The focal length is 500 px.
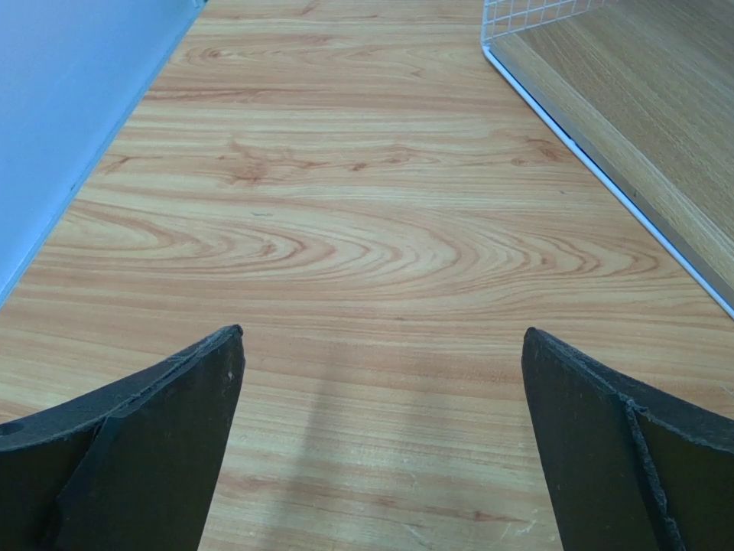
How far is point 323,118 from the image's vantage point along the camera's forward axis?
337 mm

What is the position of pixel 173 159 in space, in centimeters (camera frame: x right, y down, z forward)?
(-12.6, -7.6, 32.8)

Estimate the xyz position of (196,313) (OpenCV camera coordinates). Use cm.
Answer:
(-8.8, 2.0, 25.9)

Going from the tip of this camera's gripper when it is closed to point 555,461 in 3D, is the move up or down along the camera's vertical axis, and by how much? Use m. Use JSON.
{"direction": "down", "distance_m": 0.025}

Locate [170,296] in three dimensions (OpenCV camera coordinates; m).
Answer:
(-0.104, 0.011, 0.266)

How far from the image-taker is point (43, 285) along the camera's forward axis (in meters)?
0.281

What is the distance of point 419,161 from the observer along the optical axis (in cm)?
30.4

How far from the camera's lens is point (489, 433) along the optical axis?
0.208m

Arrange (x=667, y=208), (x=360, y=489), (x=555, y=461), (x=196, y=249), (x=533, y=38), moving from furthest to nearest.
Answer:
(x=533, y=38) → (x=196, y=249) → (x=667, y=208) → (x=360, y=489) → (x=555, y=461)

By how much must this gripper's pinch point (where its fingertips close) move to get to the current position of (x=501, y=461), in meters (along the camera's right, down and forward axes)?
(0.051, 0.056, 0.052)

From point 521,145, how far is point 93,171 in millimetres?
276

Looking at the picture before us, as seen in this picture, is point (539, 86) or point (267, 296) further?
point (539, 86)

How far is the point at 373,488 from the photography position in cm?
20.2

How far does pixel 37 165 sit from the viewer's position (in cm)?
32.9

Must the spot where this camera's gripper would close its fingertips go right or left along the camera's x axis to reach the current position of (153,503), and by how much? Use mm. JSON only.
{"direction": "left", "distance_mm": 44}

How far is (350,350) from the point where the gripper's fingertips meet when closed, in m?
0.091

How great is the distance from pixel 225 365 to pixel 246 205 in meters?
0.179

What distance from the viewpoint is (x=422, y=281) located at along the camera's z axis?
25.5 centimetres

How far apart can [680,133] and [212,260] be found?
27.5cm

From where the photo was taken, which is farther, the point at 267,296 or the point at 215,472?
the point at 267,296

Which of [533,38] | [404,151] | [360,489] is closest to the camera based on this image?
[360,489]

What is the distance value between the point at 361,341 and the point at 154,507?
0.496 ft

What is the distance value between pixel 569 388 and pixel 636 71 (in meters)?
0.285

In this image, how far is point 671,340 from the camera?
8.72 inches

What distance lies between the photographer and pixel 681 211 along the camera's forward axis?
24.7cm

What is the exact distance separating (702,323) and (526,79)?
0.185 m

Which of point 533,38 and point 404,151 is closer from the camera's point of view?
point 404,151
